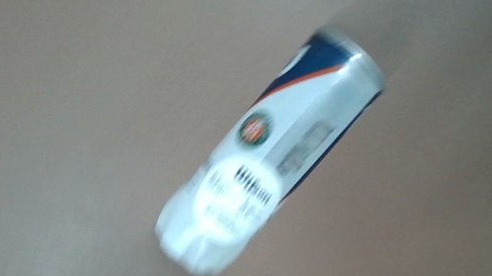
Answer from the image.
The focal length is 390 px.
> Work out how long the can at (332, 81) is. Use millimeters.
Approx. 216 mm.
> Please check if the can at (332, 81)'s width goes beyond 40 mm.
Yes.
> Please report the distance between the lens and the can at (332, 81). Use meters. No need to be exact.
Approx. 0.29 m.
